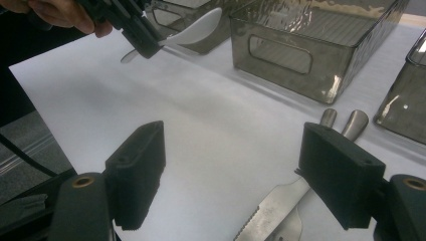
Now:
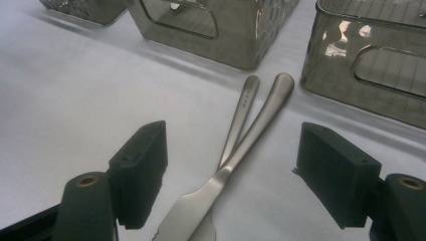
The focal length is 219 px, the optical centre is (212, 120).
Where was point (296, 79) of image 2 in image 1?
[370, 117]
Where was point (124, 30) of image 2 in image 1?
[217, 60]
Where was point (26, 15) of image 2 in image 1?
hidden
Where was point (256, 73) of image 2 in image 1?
[334, 107]
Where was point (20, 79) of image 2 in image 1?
[133, 83]
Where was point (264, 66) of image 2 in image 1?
[340, 103]
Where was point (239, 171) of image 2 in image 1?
hidden
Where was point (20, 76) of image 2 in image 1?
[133, 81]
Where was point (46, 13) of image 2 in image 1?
hidden
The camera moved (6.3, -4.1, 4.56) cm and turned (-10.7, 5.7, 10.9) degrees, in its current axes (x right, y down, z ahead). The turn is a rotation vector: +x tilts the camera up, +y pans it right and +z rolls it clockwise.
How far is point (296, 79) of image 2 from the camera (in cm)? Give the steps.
Match in image 1: (370, 117)
Lens distortion: small
With the camera's turn undone = (370, 117) rotated by (10.7, -5.7, -10.9) degrees = (336, 50)
Parallax in x = 336 - 296 = 40 px
Pixels from centre = 336 - 212 = 124 px
Depth = (focal length × move right - pixels from centre × move ahead) / parallax = (219 × 6.3 - 124 × 4.56) / 40 = (1379.7 - 565.44) / 40 = 814.26 / 40 = 20.4 cm
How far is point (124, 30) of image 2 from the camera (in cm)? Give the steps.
Match in image 1: (217, 60)
Lens distortion: small
With the camera's turn undone = (217, 60) rotated by (10.7, -5.7, -10.9) degrees = (178, 15)
Parallax in x = 178 - 124 = 54 px
Pixels from centre = 178 - 212 = -34 px
Depth = (focal length × move right - pixels from centre × move ahead) / parallax = (219 × 6.3 - (-34) × 4.56) / 54 = (1379.7 - (-155.04)) / 54 = 1534.74 / 54 = 28.4 cm
